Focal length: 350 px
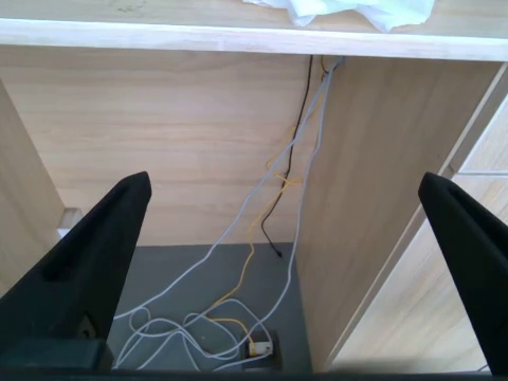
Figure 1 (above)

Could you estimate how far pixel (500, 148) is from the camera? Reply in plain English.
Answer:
I'd say 394 mm.
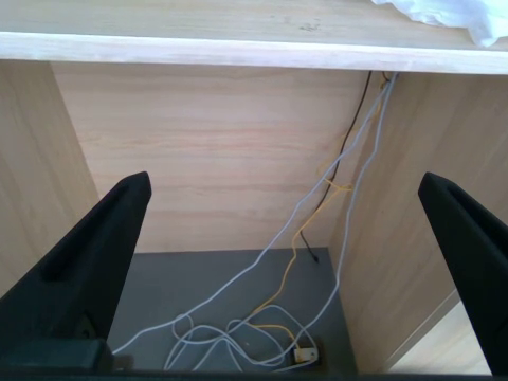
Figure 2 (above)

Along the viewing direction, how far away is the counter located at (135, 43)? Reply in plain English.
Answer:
Estimated at 261 mm.
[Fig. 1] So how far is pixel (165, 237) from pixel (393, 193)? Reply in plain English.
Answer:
Straight line: 835 mm.
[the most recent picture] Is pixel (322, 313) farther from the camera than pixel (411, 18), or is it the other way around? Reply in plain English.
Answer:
It would be pixel (322, 313).
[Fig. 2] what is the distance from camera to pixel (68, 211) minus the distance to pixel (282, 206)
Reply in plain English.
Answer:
Depth difference is -270 mm.
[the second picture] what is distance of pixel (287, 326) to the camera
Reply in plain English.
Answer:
Around 1033 mm.
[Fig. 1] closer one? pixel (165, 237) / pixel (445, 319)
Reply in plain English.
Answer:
Pixel (445, 319) is nearer the lens.
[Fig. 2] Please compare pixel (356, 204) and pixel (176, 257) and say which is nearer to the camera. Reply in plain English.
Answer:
The nearer one is pixel (356, 204).
